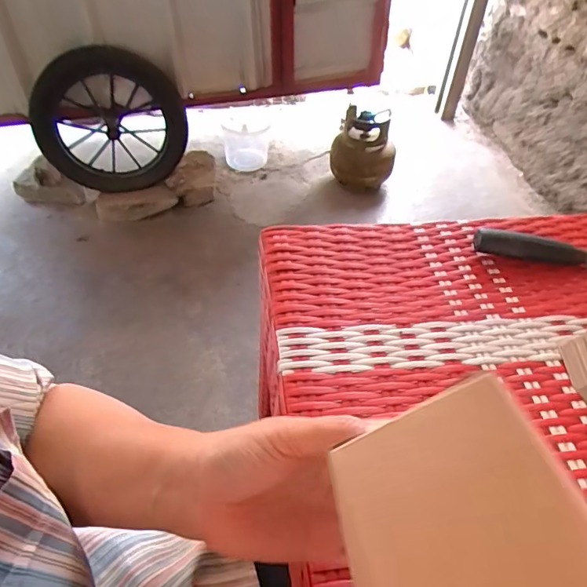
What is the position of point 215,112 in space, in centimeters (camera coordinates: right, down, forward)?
(-36.6, -84.9, 219.4)

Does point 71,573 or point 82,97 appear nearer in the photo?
point 71,573

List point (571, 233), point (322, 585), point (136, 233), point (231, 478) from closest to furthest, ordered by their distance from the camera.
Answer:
1. point (231, 478)
2. point (322, 585)
3. point (571, 233)
4. point (136, 233)

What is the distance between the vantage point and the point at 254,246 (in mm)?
1523

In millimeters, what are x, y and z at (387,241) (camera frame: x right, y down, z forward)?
(97, -54, 483)

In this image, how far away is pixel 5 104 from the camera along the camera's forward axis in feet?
4.600

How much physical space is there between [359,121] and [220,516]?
1628mm

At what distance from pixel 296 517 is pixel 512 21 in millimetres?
2502

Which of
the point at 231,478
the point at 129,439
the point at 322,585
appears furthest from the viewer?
the point at 129,439

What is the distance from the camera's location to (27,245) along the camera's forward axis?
5.103 ft

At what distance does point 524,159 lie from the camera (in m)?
2.005

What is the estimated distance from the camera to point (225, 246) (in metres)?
1.540

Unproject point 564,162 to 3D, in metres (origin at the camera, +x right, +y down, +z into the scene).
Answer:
(1.033, -0.498, 1.782)

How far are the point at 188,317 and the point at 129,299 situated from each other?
8.56 inches

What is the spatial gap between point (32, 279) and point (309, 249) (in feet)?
4.375

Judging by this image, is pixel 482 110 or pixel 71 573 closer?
pixel 71 573

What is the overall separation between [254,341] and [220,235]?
0.405m

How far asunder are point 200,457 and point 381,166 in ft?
5.403

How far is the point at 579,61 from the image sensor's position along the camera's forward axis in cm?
168.5

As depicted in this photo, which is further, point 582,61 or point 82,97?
point 582,61

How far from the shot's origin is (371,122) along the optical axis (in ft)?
5.470

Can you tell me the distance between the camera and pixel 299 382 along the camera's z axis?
0.364 meters

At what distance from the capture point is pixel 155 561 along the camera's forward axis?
41.7 centimetres
